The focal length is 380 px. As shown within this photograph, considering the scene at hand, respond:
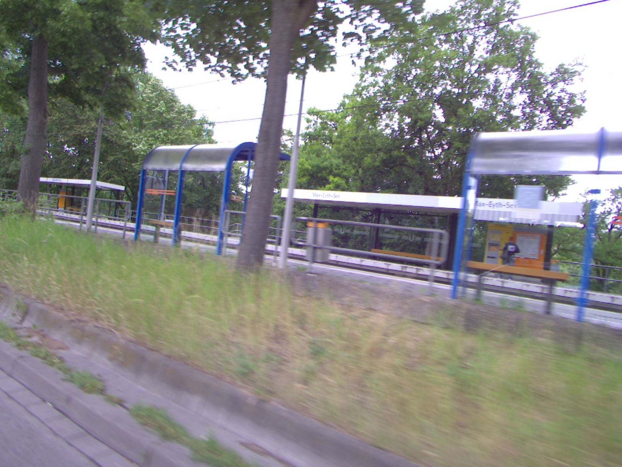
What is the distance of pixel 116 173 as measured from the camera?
3487 centimetres

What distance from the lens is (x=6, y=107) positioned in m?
13.9

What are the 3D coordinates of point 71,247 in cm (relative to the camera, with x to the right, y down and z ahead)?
(-369, 21, 613)

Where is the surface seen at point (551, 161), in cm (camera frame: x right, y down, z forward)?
(303, -87, 470)

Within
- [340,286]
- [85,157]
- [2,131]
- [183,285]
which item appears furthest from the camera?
[2,131]

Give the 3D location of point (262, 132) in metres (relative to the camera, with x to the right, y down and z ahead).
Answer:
(-0.68, -1.37, 5.51)

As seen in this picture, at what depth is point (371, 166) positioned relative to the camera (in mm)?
22813

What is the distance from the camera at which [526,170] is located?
16.0ft

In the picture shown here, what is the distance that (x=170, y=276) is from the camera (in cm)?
477

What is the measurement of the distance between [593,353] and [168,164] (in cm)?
952

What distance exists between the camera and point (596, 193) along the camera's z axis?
14.5 feet

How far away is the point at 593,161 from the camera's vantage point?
441 centimetres

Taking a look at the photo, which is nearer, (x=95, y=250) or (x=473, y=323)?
(x=473, y=323)

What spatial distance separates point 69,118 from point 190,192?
12.1m

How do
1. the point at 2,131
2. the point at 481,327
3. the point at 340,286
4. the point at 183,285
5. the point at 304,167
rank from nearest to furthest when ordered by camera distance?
the point at 183,285 < the point at 481,327 < the point at 340,286 < the point at 304,167 < the point at 2,131

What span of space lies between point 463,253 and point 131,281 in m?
4.22

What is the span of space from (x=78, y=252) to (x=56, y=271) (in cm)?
169

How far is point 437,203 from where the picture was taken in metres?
14.6

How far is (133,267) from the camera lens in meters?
5.16

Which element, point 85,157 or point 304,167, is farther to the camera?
point 85,157

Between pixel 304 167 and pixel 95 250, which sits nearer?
pixel 95 250

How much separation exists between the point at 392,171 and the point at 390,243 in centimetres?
433

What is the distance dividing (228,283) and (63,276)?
177cm
